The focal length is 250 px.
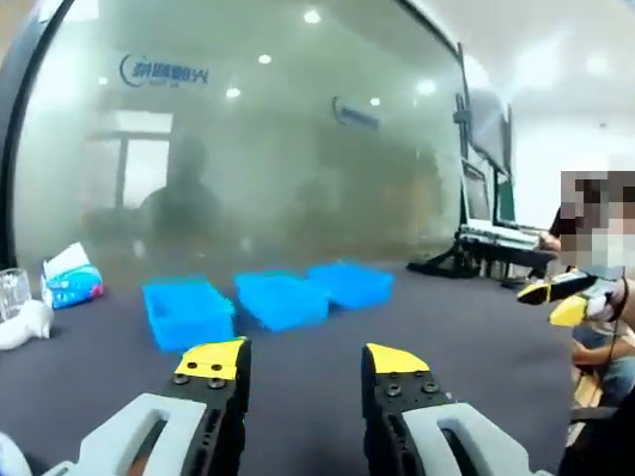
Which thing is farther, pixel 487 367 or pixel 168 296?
pixel 168 296

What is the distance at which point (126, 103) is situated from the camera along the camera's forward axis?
39.4cm

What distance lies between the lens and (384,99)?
885 mm

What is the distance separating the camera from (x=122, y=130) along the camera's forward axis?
15.94 inches

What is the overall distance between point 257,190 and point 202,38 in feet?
1.519

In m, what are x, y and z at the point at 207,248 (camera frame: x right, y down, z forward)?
(-0.264, 0.024, 0.571)

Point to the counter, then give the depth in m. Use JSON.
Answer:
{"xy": [445, 354], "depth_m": 0.294}

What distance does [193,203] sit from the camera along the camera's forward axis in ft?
1.762

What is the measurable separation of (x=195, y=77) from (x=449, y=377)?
0.765m

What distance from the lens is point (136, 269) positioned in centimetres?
47.0

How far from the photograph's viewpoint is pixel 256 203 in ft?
2.083

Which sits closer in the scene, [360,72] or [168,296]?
[168,296]

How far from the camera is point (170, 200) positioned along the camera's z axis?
50.3 centimetres

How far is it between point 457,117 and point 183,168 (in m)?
0.999

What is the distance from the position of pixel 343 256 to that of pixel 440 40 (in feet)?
5.536

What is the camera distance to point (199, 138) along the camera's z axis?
1.711ft

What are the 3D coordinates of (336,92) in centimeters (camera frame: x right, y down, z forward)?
(6.6, -48.0, 74.2)

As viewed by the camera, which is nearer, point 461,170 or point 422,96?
point 461,170
